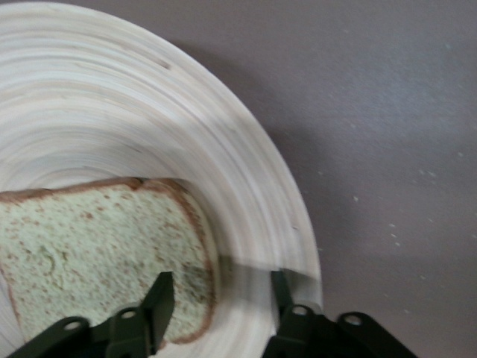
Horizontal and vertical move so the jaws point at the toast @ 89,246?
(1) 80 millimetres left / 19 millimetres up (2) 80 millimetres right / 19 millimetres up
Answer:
1
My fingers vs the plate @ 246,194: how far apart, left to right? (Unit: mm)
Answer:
14 millimetres right
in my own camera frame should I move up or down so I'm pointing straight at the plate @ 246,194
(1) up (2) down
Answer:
1
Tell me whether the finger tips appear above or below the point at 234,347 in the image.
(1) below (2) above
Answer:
2
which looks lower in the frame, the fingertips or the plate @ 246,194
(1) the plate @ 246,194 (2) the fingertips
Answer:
2
